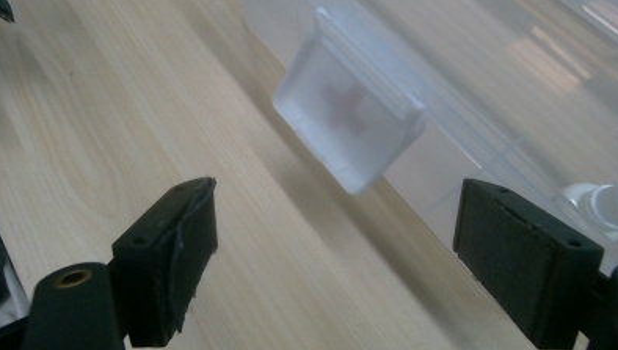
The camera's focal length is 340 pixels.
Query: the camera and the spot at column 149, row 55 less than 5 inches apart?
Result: No.
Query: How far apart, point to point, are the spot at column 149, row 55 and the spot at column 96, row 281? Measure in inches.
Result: 9.1
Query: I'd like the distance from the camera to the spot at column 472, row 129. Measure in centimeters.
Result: 23.3
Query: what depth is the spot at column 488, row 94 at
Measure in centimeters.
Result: 24.1
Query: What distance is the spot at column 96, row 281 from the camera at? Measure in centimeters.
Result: 6.2
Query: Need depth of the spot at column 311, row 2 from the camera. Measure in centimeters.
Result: 16.5
